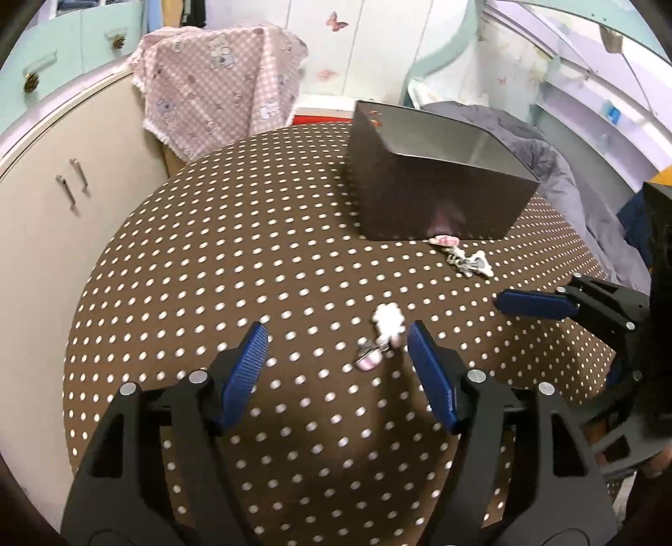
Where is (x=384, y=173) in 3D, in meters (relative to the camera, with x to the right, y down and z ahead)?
(0.026, -0.048, 0.138)

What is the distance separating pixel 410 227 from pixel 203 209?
15.0 centimetres

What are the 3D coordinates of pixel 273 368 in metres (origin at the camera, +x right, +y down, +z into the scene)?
(-0.030, 0.052, 0.114)

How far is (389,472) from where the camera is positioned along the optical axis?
0.087 metres

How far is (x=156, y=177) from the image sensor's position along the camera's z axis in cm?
81.2

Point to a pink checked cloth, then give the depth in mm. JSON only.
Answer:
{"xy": [219, 84], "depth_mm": 639}

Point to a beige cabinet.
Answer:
[63,189]

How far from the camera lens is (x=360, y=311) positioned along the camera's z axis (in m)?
0.142

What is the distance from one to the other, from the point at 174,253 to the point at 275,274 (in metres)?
0.071

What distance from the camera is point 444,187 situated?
0.146 m

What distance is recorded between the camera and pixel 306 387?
0.363 ft

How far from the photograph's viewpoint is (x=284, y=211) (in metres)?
0.182

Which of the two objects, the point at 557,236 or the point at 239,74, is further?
the point at 239,74

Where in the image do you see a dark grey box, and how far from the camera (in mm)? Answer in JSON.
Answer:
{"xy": [441, 189], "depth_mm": 147}

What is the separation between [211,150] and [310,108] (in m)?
0.600

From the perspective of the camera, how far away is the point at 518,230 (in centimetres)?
22.1

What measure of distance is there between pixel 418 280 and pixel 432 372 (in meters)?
0.085

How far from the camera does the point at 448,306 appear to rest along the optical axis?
5.97 inches

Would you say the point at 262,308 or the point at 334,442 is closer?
the point at 334,442

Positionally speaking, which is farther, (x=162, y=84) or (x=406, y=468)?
(x=162, y=84)
